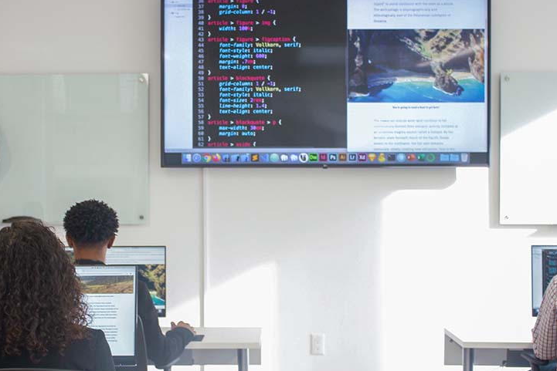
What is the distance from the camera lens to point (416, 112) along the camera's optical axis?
4.88 m

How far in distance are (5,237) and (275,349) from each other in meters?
3.13

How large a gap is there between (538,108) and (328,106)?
1267 mm

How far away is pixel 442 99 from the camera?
4888mm

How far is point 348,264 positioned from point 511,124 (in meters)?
1.28

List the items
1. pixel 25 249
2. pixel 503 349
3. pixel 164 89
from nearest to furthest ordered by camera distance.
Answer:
pixel 25 249 < pixel 503 349 < pixel 164 89

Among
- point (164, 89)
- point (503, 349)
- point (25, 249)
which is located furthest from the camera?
point (164, 89)

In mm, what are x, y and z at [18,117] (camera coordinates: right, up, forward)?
(-1582, 414, 4859)

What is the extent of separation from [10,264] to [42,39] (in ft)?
10.4

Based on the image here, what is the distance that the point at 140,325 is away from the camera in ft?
9.80

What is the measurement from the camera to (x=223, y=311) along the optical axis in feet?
16.3

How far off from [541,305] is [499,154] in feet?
5.71

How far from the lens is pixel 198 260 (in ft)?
16.2

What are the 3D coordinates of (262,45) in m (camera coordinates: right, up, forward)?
(-0.10, 0.83, 4.81)

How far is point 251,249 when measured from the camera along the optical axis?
497cm

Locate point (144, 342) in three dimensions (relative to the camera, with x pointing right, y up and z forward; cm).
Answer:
(-50, -59, 299)

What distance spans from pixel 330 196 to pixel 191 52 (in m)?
1.20

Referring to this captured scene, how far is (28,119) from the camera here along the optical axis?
4861mm

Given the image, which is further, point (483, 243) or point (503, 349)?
point (483, 243)

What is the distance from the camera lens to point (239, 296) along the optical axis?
16.3 ft

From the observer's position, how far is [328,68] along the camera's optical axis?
15.9 ft

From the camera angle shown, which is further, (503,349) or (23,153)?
(23,153)
